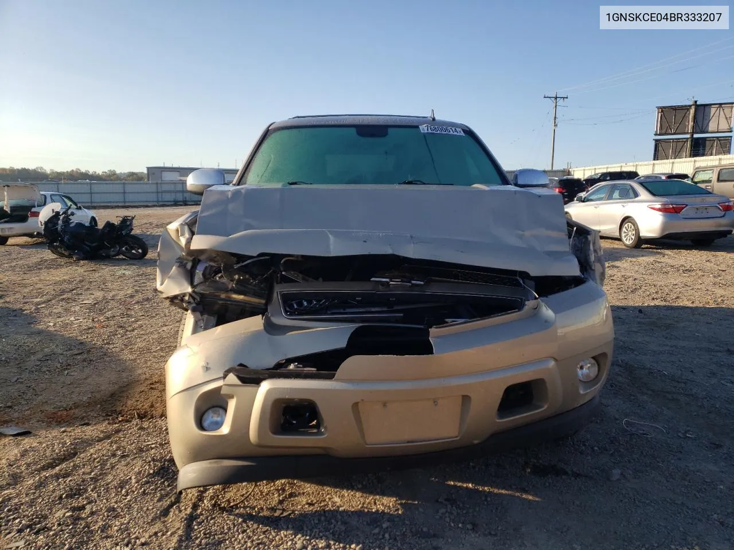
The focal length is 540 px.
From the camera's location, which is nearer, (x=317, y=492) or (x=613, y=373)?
(x=317, y=492)

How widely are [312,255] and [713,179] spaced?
57.0 ft

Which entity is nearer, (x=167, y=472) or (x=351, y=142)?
(x=167, y=472)

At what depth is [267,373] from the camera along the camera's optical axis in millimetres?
1986

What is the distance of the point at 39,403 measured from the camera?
3500 millimetres

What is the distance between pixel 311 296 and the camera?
2377 mm

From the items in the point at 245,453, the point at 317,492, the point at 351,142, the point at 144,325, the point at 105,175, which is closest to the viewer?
the point at 245,453

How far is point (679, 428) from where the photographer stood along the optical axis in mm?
3039

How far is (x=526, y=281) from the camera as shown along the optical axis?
2.61 meters

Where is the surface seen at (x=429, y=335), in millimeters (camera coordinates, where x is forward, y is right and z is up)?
(2139, 248, -241)

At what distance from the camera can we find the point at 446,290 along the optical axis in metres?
2.40

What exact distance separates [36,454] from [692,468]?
10.8 ft

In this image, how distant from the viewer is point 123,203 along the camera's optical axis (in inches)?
1629

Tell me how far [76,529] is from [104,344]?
9.59ft

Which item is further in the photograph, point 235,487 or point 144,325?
point 144,325

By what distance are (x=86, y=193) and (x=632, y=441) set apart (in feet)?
144

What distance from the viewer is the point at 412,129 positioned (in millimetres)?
3975

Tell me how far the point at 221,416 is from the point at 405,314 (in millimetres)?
894

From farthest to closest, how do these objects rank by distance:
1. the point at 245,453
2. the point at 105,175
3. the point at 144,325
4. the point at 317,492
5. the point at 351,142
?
1. the point at 105,175
2. the point at 144,325
3. the point at 351,142
4. the point at 317,492
5. the point at 245,453

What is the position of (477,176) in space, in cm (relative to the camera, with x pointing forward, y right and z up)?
(367, 75, 68)

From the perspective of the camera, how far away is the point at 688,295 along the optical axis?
20.6 ft

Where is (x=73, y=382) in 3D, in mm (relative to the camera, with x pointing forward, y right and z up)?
(3869, -2121, -776)

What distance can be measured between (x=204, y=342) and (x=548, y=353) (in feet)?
4.54
